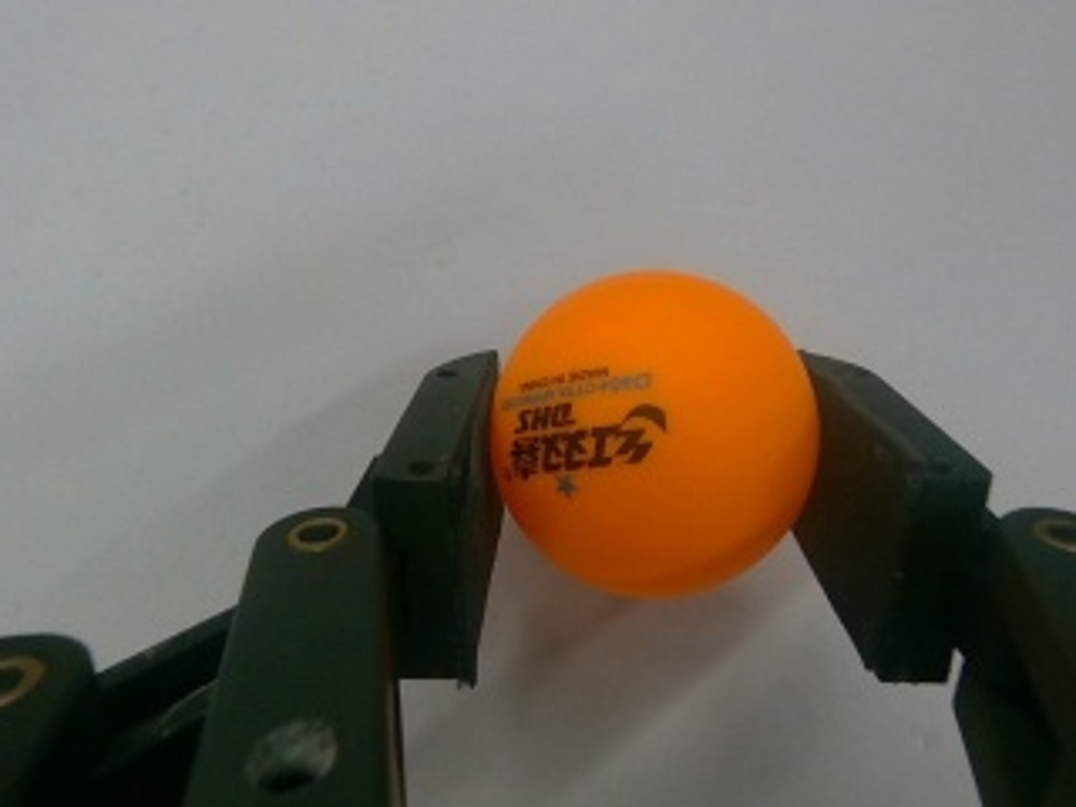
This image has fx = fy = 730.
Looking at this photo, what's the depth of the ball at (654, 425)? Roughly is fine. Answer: Roughly 8 cm
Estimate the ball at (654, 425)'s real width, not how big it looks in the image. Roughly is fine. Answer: Roughly 4 cm
